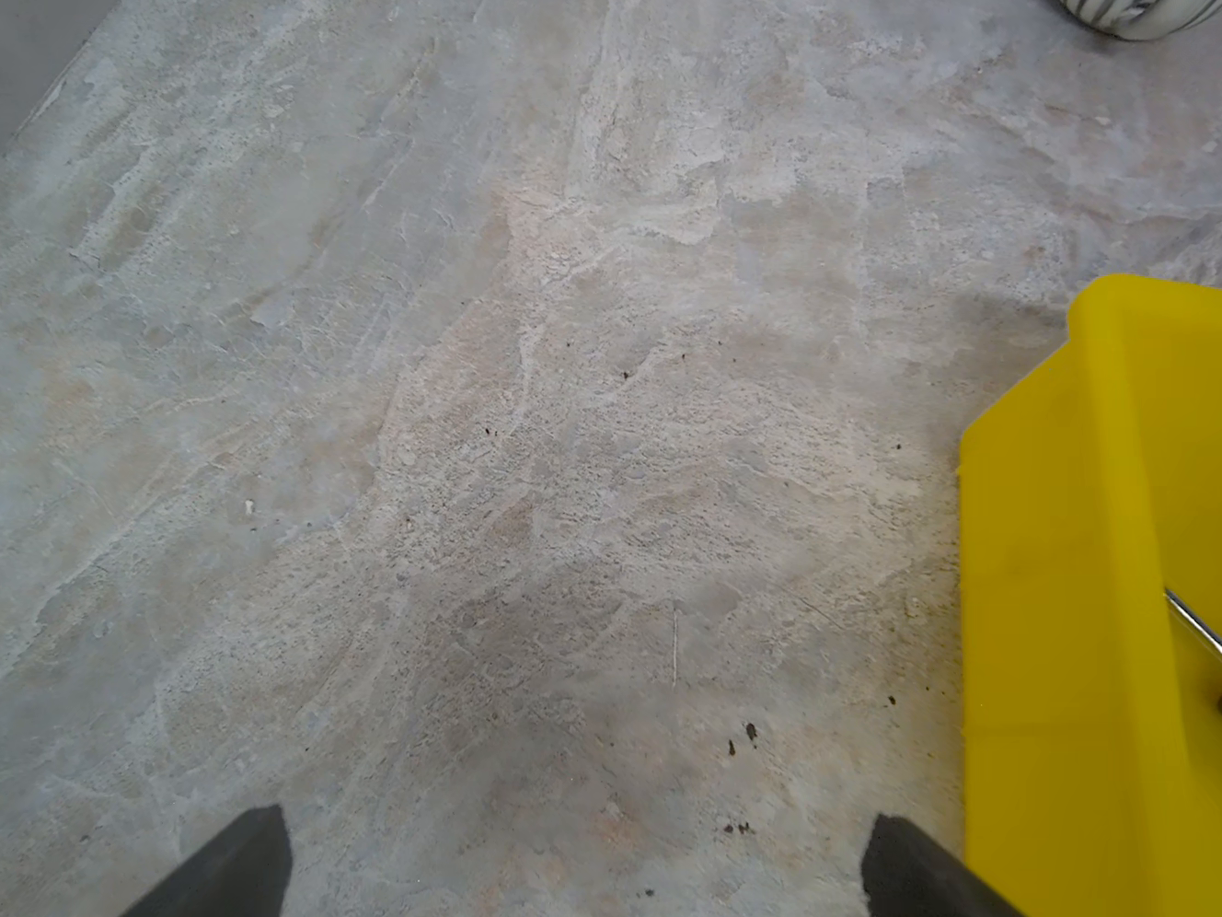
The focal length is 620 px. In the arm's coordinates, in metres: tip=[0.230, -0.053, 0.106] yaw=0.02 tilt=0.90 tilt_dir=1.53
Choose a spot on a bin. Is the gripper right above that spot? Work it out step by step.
Bin: at (1063, 566)
Where the gripper would land: (571, 786)
Error right in the picture ≈ 0.130 m
Error up in the picture ≈ 0.049 m
Picture right, in the arm's axes = (cos(yaw), sin(yaw)) = (cos(0.02), sin(0.02)) = (1.000, 0.020)
Picture up, in the arm's axes = (-sin(yaw), cos(yaw)) = (-0.020, 1.000)
Move = error right · picture right + error up · picture up = 0.130 · (1.000, 0.020) + 0.049 · (-0.020, 1.000) = (0.129, 0.052) m
Target = tip + move = (0.230, -0.053) + (0.129, 0.052) = (0.359, -0.001) m
Length of the move = √(0.129² + 0.052²) = 0.139 m
Lined up (within 0.02 m)? 0.139 ≥ 0.02, so no
